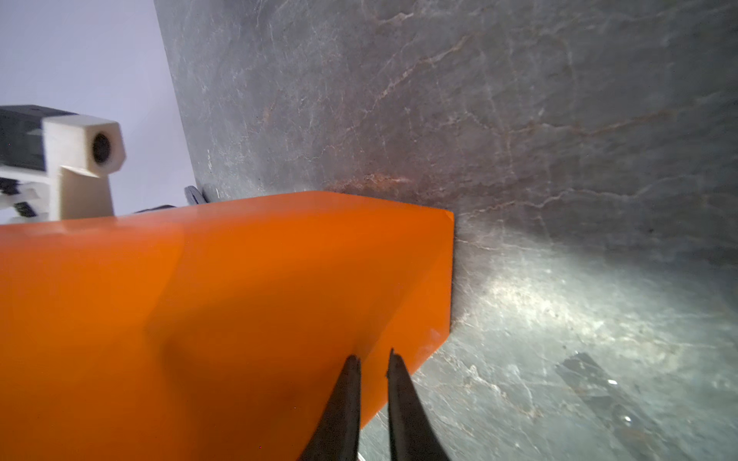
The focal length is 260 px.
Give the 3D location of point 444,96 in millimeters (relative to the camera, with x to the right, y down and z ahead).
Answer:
(35, -58, 128)

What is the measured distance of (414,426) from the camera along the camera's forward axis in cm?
6.2

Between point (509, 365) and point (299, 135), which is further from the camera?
point (299, 135)

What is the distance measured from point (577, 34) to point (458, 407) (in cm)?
19.3

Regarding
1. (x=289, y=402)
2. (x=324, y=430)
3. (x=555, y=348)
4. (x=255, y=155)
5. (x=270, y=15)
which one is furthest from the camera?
(x=255, y=155)

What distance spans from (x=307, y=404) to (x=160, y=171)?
2.133 ft

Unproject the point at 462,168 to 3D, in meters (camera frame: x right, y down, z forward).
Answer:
(0.045, -0.025, 0.130)

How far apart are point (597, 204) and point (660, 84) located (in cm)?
3.8

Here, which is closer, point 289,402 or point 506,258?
point 289,402

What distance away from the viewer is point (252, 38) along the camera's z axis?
0.251m

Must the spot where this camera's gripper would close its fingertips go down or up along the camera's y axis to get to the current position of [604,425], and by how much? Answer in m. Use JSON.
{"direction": "down", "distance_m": 0.032}

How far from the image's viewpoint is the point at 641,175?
0.285 feet

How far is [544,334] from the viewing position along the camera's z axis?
12.1 cm

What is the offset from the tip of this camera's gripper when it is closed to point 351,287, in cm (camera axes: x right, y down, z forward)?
(-0.7, -2.8, 0.2)

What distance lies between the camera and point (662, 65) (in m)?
0.078

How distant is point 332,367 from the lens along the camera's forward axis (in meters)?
0.093

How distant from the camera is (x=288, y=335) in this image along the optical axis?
0.269 ft

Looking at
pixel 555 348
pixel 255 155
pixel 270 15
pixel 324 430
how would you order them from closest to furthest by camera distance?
pixel 324 430, pixel 555 348, pixel 270 15, pixel 255 155

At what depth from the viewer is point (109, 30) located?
46.9 centimetres

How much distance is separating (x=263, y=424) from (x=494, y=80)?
0.146m

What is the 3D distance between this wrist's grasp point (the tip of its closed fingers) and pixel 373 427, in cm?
21.4

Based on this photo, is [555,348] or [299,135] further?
[299,135]

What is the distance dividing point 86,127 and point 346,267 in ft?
0.622

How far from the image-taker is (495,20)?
10.6 cm

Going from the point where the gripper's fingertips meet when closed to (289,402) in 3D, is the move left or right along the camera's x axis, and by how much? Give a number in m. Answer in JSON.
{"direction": "left", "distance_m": 0.026}

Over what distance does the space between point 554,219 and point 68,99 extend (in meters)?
0.733

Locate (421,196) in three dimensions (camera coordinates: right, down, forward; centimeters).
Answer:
(2.8, -1.4, 15.2)
